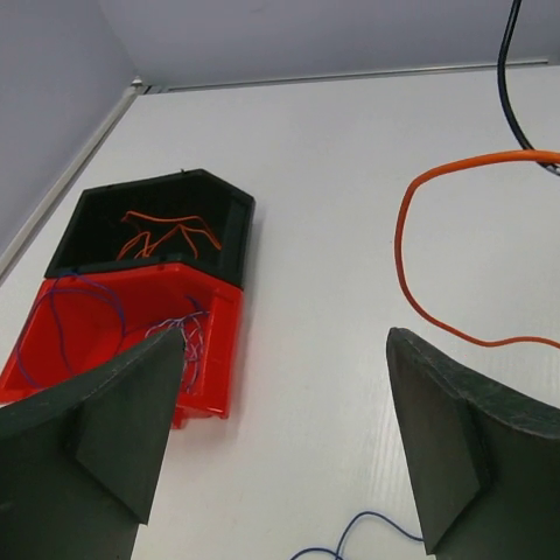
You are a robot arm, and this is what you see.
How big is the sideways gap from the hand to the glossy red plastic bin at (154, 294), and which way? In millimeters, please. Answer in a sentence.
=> The left/right displacement of the glossy red plastic bin at (154, 294) relative to the tool tip is 125 mm to the left.
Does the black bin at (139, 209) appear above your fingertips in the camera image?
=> Yes.
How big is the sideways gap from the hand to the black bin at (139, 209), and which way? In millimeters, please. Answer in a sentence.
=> The left/right displacement of the black bin at (139, 209) relative to the tool tip is 169 mm to the left.
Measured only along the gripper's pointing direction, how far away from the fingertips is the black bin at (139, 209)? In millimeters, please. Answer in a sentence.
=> Along the tool axis, the black bin at (139, 209) sits beyond the tool tip by 294 mm.
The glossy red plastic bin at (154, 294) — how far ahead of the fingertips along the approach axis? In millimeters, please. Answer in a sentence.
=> Along the gripper's pointing direction, the glossy red plastic bin at (154, 294) lies ahead of the fingertips by 170 mm.
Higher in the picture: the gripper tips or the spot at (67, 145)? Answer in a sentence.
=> The spot at (67, 145) is higher in the picture.
